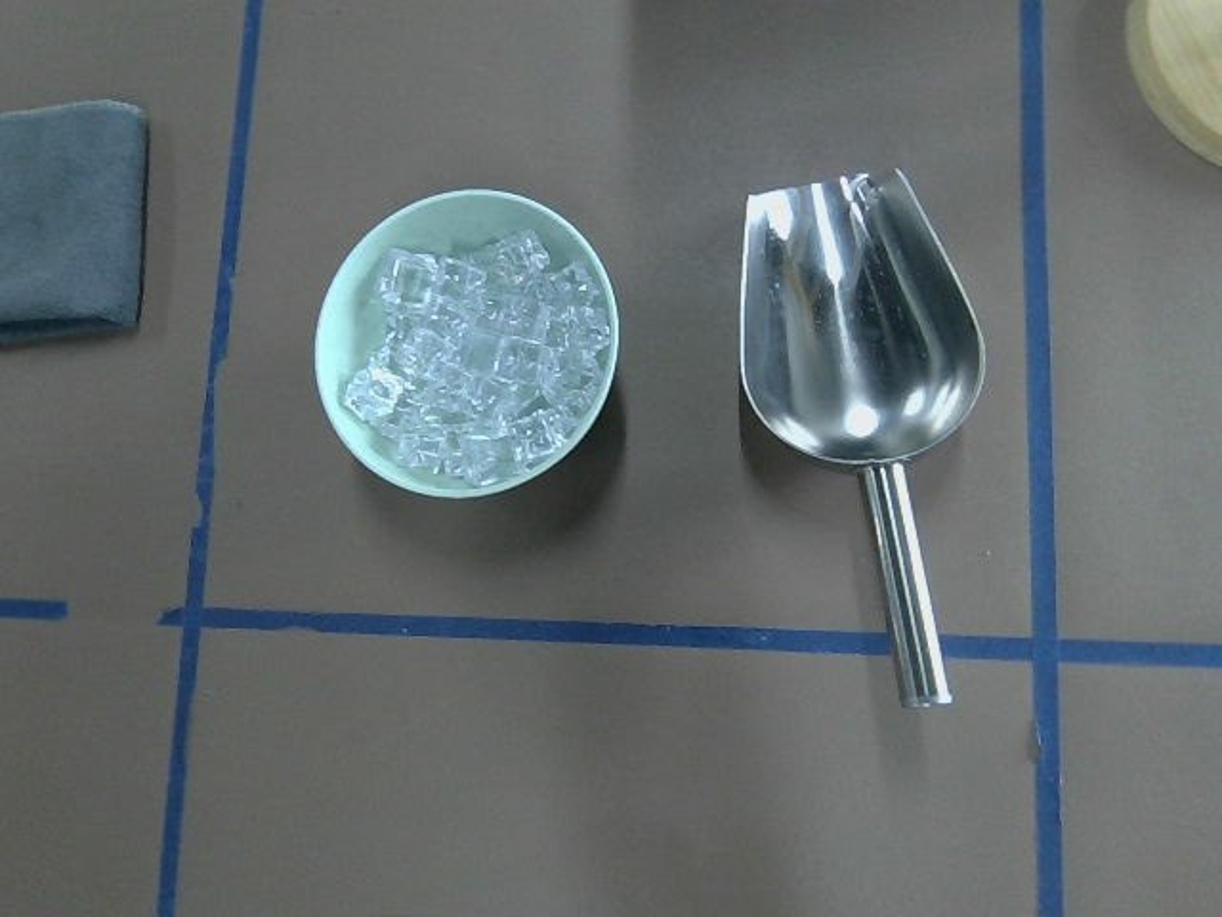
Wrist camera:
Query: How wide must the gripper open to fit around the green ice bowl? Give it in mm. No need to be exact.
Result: ~135 mm
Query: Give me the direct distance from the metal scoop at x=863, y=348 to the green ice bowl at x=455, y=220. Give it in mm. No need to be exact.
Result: ~190 mm
